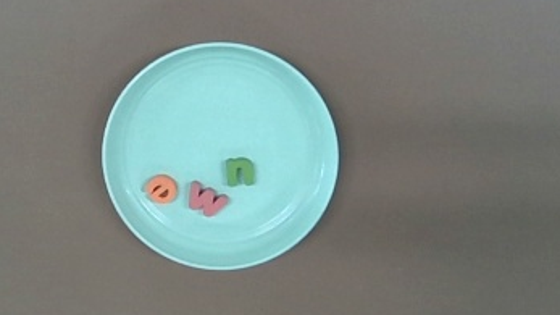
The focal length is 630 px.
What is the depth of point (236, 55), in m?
0.52
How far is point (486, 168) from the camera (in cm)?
54.2
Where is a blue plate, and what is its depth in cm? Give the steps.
Pixel: (208, 105)
Edge pixels: (102, 156), (338, 156)
Span in pixels = 338 − 102 = 236 px
Real span ≈ 19.7 cm
Depth = focal length × real span ÷ span in pixels = 630 × 19.7 ÷ 236 = 52.6 cm
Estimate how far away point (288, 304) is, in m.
0.57
